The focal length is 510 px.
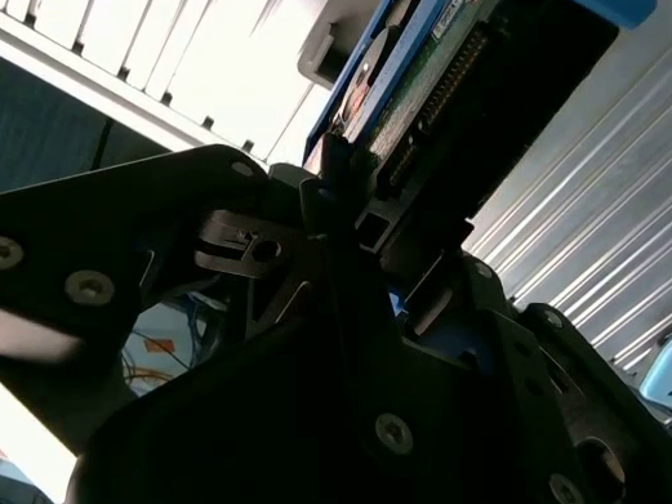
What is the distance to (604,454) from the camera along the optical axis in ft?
0.328

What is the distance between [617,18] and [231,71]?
36.6cm

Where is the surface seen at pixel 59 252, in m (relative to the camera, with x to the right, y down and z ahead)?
(-0.042, 0.000, 0.077)

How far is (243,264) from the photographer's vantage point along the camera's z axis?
0.110 m

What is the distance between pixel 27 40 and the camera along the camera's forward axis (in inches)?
15.91

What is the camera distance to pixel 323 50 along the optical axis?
14.48 inches

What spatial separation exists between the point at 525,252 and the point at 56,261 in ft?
1.619

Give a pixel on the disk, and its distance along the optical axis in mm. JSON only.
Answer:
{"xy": [441, 65], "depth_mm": 117}

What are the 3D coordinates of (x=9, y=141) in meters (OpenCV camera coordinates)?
(-0.859, -0.292, 1.320)

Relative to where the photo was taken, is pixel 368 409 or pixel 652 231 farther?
pixel 652 231

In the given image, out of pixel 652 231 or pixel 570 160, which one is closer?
pixel 570 160

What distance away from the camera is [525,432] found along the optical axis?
78mm

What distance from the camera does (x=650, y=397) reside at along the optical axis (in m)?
0.566

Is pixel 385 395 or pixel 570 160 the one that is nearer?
pixel 385 395

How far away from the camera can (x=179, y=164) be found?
0.105 m

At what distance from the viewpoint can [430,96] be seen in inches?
4.62

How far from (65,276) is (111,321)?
1.0cm

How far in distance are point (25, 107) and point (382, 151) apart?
142.6 centimetres
